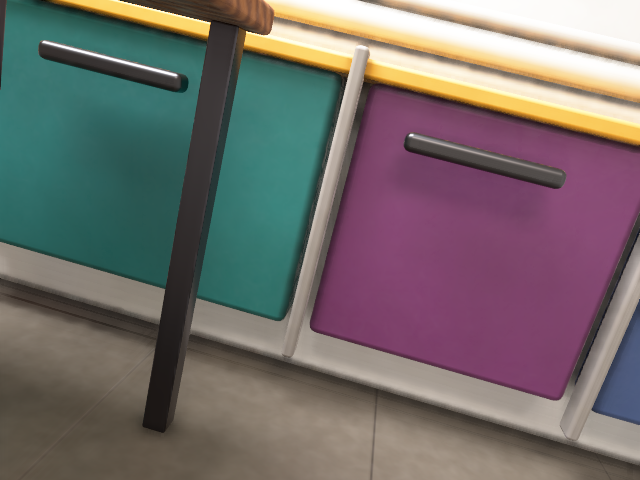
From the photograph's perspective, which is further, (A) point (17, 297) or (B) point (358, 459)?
(A) point (17, 297)

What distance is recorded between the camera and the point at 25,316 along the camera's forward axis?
134.5 centimetres

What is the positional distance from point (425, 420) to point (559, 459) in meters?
0.349

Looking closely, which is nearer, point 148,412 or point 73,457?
point 73,457

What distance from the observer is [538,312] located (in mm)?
1144

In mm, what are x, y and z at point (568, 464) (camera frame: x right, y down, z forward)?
(627, 566, 1289)

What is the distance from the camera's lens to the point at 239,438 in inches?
42.85

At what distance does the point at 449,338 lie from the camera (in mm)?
1188

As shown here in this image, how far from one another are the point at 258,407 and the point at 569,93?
3.341ft

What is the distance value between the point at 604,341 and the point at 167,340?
3.025 feet

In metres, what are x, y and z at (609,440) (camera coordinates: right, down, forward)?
(0.752, 0.521, 1.327)

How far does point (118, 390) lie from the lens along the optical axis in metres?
1.145

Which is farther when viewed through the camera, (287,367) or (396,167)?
(287,367)

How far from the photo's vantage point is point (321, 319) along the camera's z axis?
122.2cm

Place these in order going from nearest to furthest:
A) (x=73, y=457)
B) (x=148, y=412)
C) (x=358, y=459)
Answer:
(x=73, y=457), (x=148, y=412), (x=358, y=459)

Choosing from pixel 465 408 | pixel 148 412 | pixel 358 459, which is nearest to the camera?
pixel 148 412

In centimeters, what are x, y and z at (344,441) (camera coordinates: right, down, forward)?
(5.6, 45.9, 116.3)

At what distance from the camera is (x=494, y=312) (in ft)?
3.801

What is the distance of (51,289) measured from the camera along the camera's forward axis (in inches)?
57.61

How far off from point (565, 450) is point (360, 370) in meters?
0.576

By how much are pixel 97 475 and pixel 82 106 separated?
0.794 m

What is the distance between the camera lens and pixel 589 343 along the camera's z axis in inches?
50.22

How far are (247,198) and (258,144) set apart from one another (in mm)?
126
